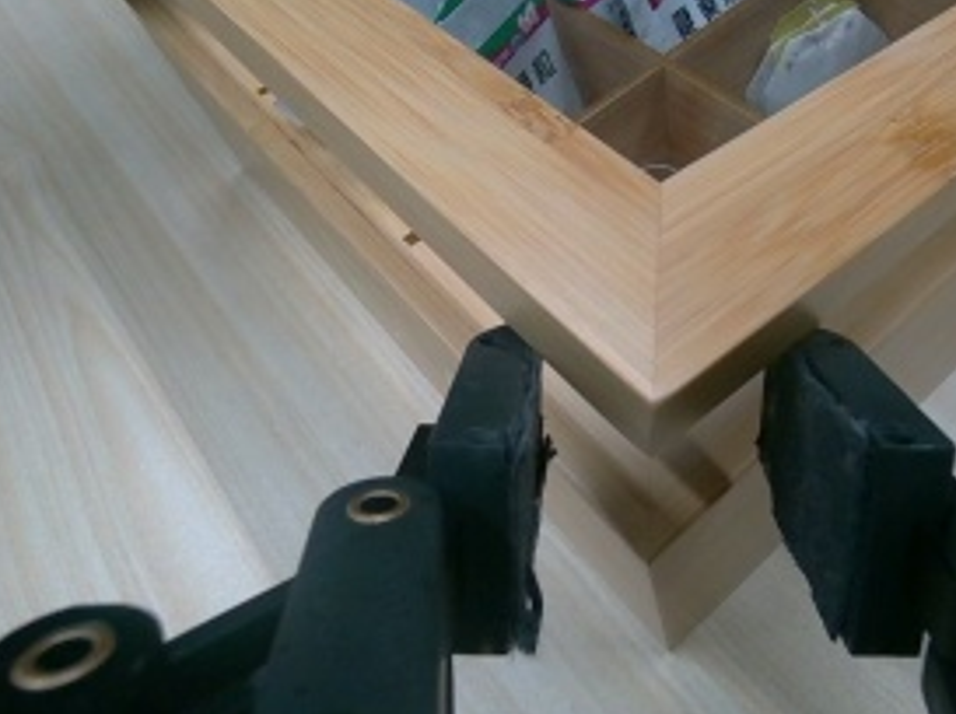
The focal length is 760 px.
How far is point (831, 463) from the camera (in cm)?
7.8
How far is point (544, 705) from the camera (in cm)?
17.2
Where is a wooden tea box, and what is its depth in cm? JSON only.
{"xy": [870, 215], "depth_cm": 8.8}
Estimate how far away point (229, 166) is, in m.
0.288
